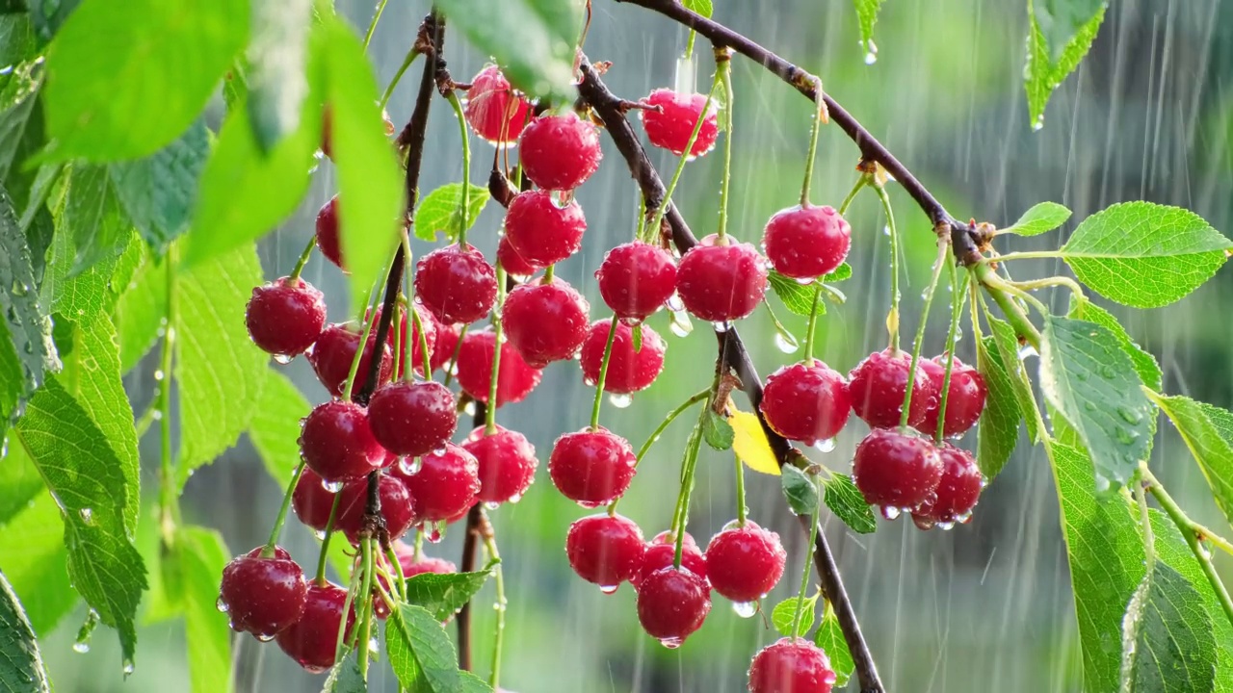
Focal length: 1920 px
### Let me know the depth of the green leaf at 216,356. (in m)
It's 0.51 meters away.

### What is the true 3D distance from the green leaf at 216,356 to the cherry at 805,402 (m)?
It's about 0.16 meters.

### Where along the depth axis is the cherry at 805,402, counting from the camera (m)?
Depth: 0.45 meters.

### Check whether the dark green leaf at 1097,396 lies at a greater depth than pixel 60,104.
yes

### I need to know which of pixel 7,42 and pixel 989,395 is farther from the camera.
The farther one is pixel 989,395.

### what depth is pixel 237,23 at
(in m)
It's about 0.26 meters away.

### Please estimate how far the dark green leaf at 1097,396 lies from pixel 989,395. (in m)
My estimate is 0.06 meters.

